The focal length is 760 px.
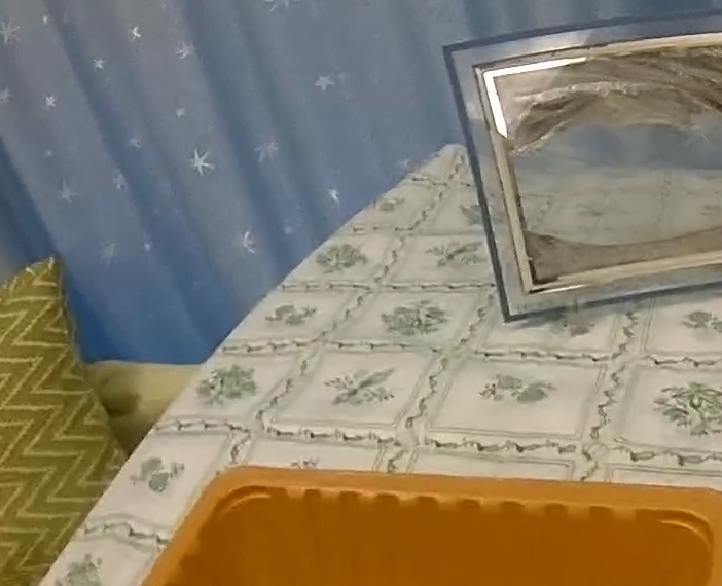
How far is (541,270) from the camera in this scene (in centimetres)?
46.3

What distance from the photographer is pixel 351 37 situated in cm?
77.8

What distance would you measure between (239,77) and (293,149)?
0.11 meters

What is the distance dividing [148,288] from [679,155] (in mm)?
862

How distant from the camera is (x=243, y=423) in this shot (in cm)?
46.4

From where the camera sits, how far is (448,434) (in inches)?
15.58

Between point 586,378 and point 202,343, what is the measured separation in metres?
0.83

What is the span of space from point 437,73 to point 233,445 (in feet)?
1.54

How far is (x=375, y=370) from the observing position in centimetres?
47.4

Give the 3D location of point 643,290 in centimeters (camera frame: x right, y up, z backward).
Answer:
(17.3, 0.7, -45.7)

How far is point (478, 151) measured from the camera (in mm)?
459

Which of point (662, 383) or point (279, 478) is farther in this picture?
point (662, 383)

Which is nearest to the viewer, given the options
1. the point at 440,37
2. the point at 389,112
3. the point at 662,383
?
the point at 662,383

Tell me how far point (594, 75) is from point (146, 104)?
2.019ft

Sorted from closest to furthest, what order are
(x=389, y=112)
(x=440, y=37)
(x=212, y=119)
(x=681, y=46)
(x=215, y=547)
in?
(x=215, y=547), (x=681, y=46), (x=440, y=37), (x=389, y=112), (x=212, y=119)

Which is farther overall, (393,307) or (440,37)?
(440,37)

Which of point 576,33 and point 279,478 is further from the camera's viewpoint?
point 576,33

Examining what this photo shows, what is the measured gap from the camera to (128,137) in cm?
102.9

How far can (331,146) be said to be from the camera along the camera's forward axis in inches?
33.93

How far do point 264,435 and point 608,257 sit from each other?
0.23m

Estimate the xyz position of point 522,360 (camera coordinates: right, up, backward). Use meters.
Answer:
(0.095, -0.038, -0.445)

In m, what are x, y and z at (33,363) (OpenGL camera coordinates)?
(-0.391, -0.069, -0.862)

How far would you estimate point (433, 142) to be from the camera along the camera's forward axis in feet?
2.62
